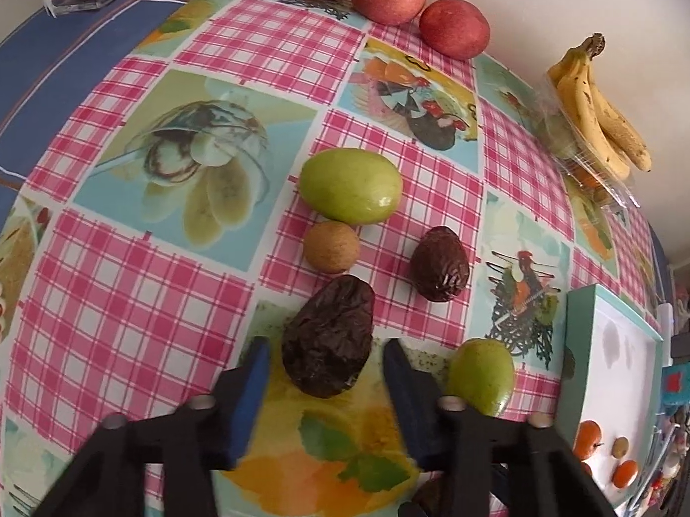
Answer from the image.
Q: Once the picture is given a quarter turn to the left, is the round dark fruit seen at (440, 262) positioned lower or higher than the dark wrinkled fruit seen at (328, 341)?
(1) lower
(2) higher
A: (2) higher
Q: Seen from the camera, does reaching the dark wrinkled fruit seen at (328, 341) from its right put the hand between the round dark fruit seen at (440, 262) and the dark wrinkled fruit seen at (328, 341)?
(1) yes
(2) no
A: (1) yes
